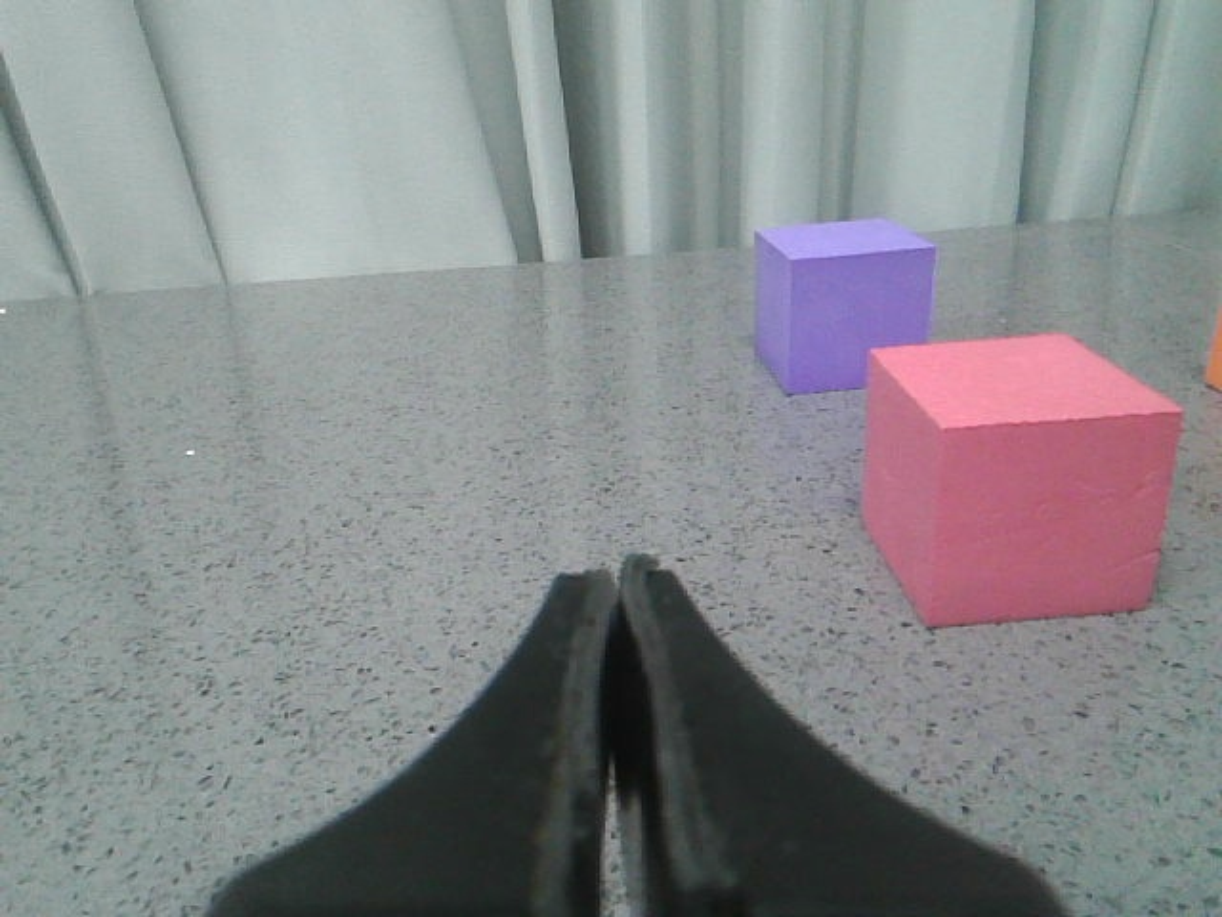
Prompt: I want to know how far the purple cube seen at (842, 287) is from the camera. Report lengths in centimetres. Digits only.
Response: 38.4

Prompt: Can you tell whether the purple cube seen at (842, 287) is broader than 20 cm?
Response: no

